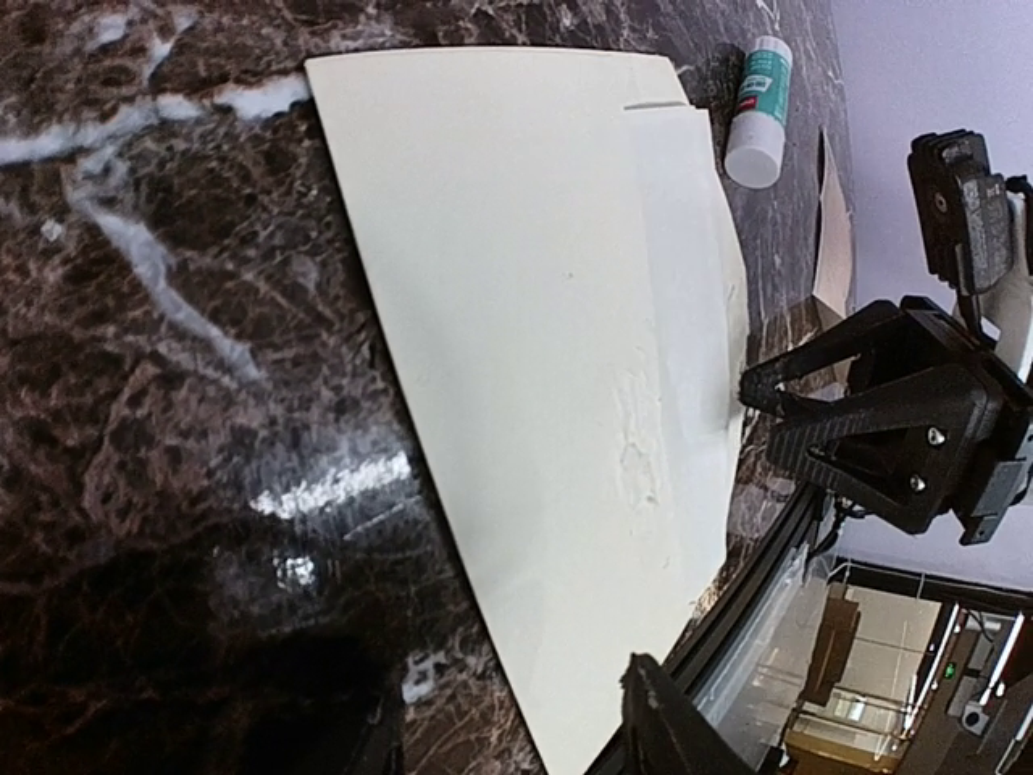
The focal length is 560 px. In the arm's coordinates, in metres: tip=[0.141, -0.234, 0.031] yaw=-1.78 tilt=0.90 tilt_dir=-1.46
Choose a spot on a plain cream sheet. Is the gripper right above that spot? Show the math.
Plain cream sheet: pixel (536, 205)
Spot straight below the gripper: (433, 640)
Offset right in the image ≈ 0.034 m
Offset up in the image ≈ 0.088 m
Image right, in the arm's axes = (cos(yaw), sin(yaw)) = (cos(-1.78), sin(-1.78)) = (-0.208, -0.978)
Image up, in the arm's axes = (-sin(yaw), cos(yaw)) = (0.978, -0.208)
Move = offset right * image right + offset up * image up = 0.034 * (-0.208, -0.978) + 0.088 * (0.978, -0.208) = (0.079, -0.052) m
Goal = tip + move = (0.141, -0.234) + (0.079, -0.052) = (0.220, -0.286) m
Distance to move = sqrt(0.079^2 + (-0.052)^2) = 0.095 m
Lined up (within 0.02 m)? 0.095 >= 0.02, so no
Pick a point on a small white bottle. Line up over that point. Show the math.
Small white bottle: pixel (751, 157)
Spot straight below the gripper: (433, 640)
Offset right in the image ≈ 0.155 m
Offset up in the image ≈ 0.124 m
Image right, in the arm's axes = (cos(yaw), sin(yaw)) = (cos(-1.78), sin(-1.78)) = (-0.208, -0.978)
Image up, in the arm's axes = (-sin(yaw), cos(yaw)) = (0.978, -0.208)
Move = offset right * image right + offset up * image up = 0.155 * (-0.208, -0.978) + 0.124 * (0.978, -0.208) = (0.089, -0.177) m
Goal = tip + move = (0.141, -0.234) + (0.089, -0.177) = (0.230, -0.411) m
Distance to move = sqrt(0.089^2 + (-0.177)^2) = 0.198 m
Already lined up (within 0.02 m)? 0.198 >= 0.02, so no
